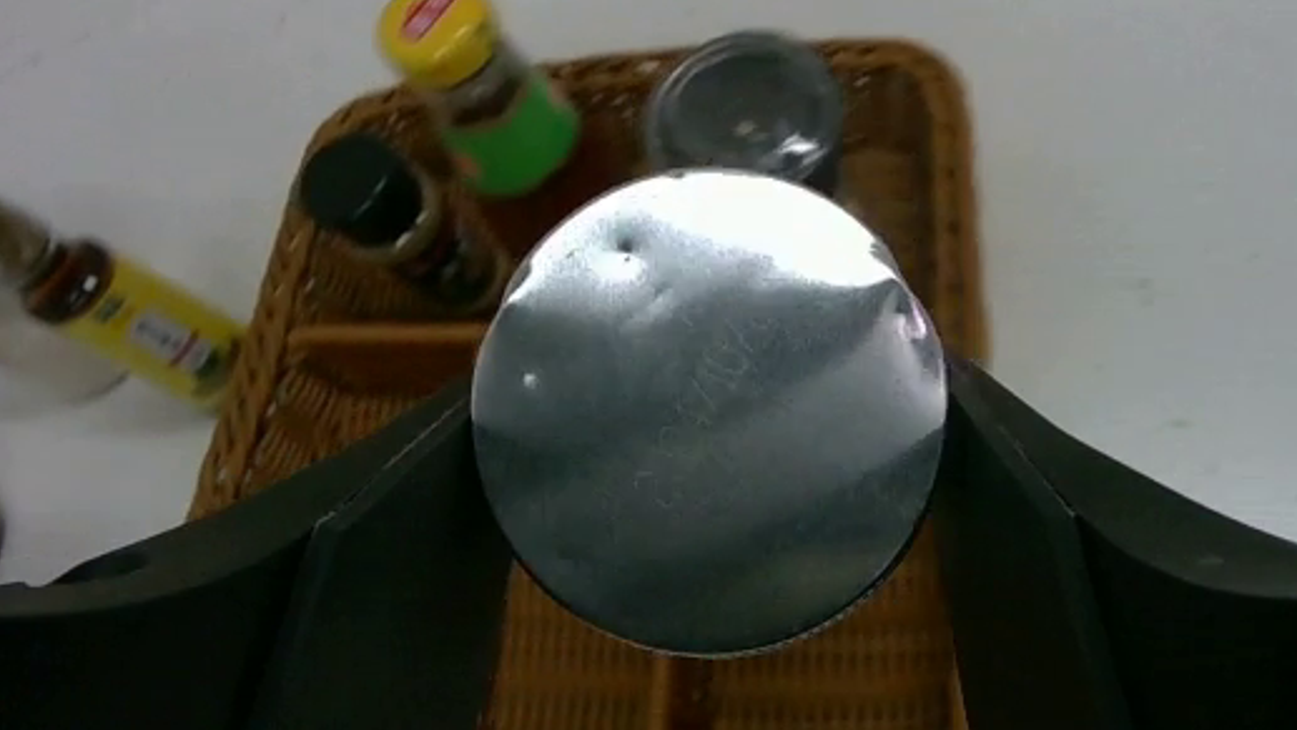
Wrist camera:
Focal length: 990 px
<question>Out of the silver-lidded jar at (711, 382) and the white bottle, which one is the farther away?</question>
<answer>The white bottle</answer>
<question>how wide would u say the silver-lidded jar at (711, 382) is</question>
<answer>2.2 in</answer>
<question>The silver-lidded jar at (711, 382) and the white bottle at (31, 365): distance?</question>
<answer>18.3 in</answer>
